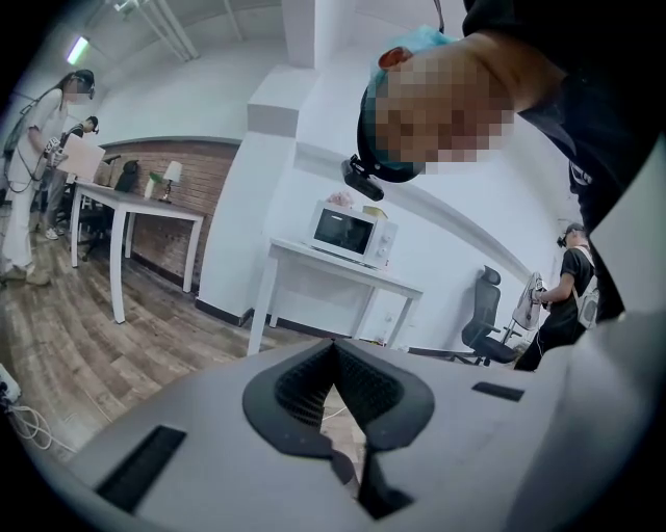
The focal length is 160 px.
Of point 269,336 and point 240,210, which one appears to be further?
point 269,336

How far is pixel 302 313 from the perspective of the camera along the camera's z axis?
130.2 centimetres

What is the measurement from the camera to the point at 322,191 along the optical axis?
1178 mm

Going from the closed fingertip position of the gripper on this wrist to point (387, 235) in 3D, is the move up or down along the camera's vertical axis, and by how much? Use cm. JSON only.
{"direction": "up", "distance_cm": 19.0}

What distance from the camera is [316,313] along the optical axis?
1311 millimetres

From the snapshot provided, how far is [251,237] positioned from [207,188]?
0.758m

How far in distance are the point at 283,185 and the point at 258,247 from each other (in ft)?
1.673

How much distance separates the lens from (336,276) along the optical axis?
1278mm

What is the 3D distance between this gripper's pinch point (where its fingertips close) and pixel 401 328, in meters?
0.820

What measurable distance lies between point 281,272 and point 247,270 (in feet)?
0.903

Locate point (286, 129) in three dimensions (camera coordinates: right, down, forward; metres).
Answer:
(-0.314, -0.964, 0.902)

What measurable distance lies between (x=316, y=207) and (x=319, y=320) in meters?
0.962

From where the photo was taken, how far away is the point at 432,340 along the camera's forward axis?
4.721ft

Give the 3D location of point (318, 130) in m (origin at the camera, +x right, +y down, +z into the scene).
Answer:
(-0.087, -1.013, 0.981)

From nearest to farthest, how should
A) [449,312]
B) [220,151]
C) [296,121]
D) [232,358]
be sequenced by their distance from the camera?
[232,358] < [296,121] < [220,151] < [449,312]

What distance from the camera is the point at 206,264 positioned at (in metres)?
1.018

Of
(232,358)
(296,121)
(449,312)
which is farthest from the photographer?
(449,312)

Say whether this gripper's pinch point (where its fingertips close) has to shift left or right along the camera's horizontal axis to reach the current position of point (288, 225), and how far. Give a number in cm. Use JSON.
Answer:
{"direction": "left", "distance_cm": 33.6}

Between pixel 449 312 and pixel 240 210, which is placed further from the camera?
pixel 449 312

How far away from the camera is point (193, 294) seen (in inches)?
46.48

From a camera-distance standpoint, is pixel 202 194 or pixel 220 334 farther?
pixel 202 194

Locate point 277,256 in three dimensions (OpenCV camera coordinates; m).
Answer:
(-0.236, -0.031, 0.677)

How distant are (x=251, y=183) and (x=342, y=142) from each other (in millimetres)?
737

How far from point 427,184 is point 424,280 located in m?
0.849

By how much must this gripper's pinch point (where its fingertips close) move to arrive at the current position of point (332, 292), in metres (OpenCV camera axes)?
(0.009, 0.194, 1.185)

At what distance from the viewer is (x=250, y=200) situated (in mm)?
987

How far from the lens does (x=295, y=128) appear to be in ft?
2.930
